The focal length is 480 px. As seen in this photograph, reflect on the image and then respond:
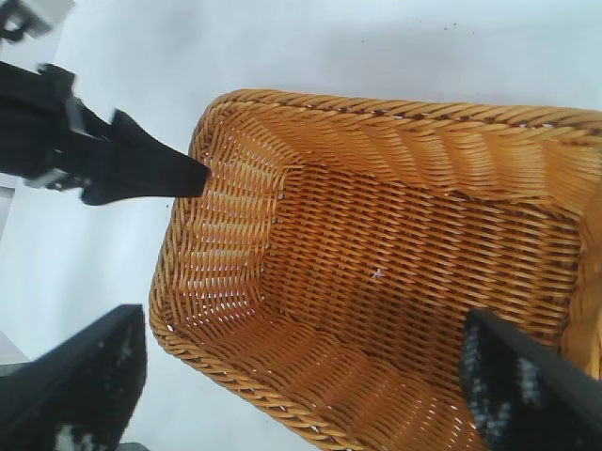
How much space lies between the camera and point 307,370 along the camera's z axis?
293 millimetres

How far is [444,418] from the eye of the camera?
0.268 m

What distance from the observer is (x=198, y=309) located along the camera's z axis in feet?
1.124

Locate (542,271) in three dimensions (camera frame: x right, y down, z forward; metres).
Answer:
(0.135, 0.032, 0.277)

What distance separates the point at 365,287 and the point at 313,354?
0.188ft

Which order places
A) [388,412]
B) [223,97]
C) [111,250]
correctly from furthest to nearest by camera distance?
[111,250] > [223,97] > [388,412]

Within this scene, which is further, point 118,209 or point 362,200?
point 118,209

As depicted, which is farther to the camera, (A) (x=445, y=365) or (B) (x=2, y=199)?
(B) (x=2, y=199)

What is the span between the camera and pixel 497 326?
0.108m

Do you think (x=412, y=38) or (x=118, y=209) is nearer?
(x=412, y=38)

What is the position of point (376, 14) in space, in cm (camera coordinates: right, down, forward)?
(5.6, -15.5, 37.4)

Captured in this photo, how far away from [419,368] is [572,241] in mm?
117

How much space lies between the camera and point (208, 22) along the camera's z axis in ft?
1.582

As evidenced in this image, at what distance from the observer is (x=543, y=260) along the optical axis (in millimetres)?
277

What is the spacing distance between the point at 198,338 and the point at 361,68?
0.232 metres

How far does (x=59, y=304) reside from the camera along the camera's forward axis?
1.735ft

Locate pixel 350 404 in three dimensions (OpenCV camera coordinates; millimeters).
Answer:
(25, 103, 264)

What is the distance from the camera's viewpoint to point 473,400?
115mm

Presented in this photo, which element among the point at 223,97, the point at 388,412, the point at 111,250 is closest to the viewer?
the point at 388,412

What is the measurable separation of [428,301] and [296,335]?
3.74 inches

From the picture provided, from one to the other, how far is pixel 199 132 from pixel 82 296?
0.274m

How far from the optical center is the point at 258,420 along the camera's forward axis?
0.362 m

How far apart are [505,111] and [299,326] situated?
20.6cm
